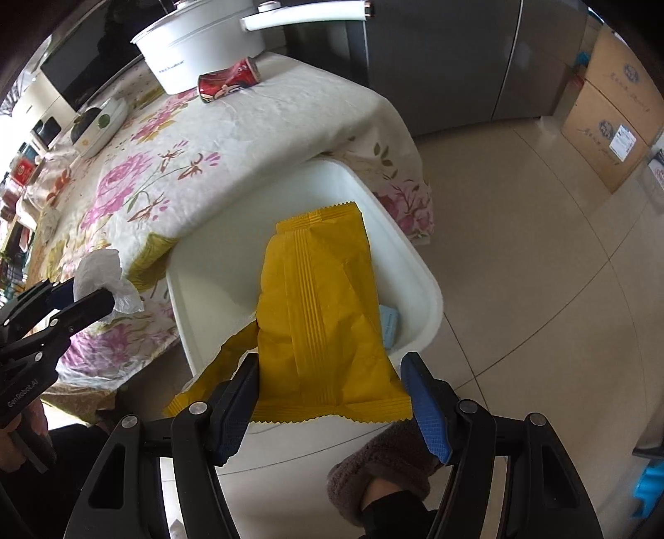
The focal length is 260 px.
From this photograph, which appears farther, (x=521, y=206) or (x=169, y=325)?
(x=521, y=206)

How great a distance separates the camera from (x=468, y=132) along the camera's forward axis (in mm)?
552

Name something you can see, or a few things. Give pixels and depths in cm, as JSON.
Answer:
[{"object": "yellow snack wrapper", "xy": [323, 315], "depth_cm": 10.8}]

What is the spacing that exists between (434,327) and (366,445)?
28.8 centimetres

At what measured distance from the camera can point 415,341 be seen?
18.5cm

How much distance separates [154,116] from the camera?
300mm

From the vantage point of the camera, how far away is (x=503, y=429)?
0.063m

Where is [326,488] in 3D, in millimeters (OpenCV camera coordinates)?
(-13, 371, 379)

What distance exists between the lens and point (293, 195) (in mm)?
277

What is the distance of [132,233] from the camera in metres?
0.195

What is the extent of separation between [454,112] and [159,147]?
622 millimetres

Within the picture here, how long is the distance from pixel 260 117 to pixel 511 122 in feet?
2.769

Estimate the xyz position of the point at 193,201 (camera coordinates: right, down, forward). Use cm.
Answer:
(-12.3, -8.0, 19.1)

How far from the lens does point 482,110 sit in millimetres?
470

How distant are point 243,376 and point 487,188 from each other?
636 mm

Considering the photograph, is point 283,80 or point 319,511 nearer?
point 283,80

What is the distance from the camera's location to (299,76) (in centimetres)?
24.9

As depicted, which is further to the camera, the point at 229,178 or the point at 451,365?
the point at 451,365
